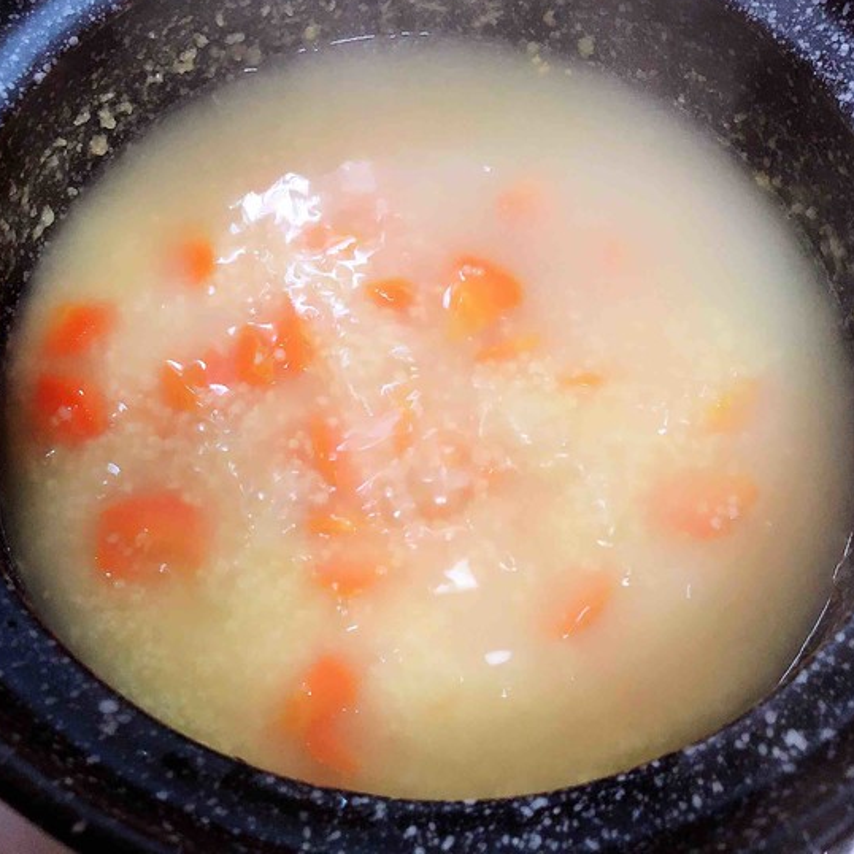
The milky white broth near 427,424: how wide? It's about 185 mm across.
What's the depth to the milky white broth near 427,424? Somewhere near 356 mm.
